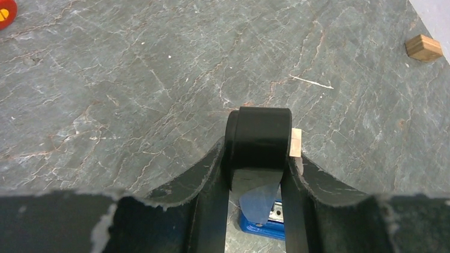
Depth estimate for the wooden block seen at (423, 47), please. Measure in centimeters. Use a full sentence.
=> The z-distance from the camera to the wooden block seen at (423, 47) is 43.8 cm.
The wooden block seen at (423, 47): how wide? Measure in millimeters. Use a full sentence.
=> The wooden block seen at (423, 47) is roughly 59 mm across.
